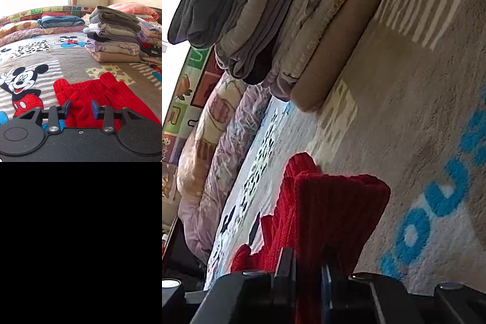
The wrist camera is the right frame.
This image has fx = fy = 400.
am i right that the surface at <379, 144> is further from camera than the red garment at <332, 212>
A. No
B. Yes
B.

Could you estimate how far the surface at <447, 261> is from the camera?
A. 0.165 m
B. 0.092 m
A.

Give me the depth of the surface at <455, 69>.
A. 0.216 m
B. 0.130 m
A.

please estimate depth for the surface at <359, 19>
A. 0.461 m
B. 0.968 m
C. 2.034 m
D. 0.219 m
A.

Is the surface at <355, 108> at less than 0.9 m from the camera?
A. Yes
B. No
A.

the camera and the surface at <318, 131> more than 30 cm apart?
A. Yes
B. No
A.

